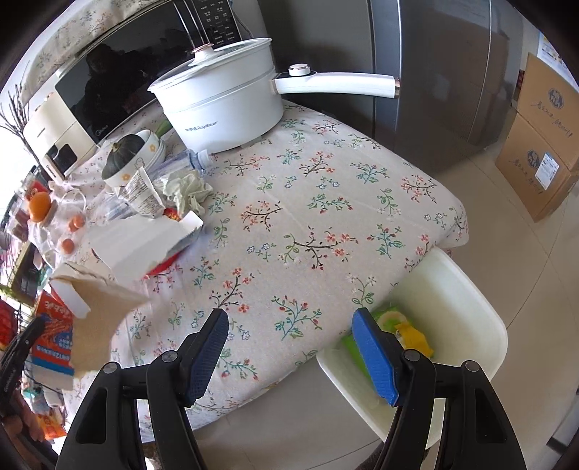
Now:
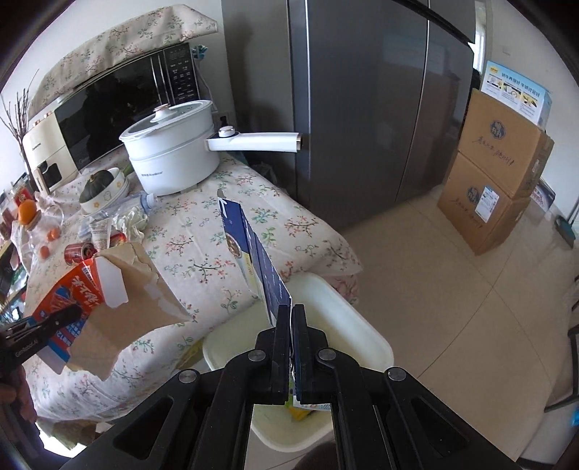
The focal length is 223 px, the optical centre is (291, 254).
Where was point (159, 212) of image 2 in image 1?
[217, 173]
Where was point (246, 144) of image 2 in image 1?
[329, 85]
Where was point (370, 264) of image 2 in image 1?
hidden
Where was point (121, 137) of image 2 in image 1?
[151, 88]
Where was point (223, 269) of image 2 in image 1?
[341, 247]
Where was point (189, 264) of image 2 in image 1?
[287, 243]
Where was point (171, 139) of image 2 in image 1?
[225, 79]
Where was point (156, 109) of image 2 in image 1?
[195, 50]
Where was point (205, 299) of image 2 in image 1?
[326, 293]
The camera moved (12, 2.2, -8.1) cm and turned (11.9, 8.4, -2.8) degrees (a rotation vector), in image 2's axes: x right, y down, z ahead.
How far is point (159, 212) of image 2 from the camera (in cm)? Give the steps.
Same point in image 1: (217, 173)
Lens distortion: too large to triangulate
Depth ≈ 42.5 cm
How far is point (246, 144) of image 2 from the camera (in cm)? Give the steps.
Same point in image 1: (329, 85)
Lens distortion: too large to triangulate
Depth ≈ 40.8 cm
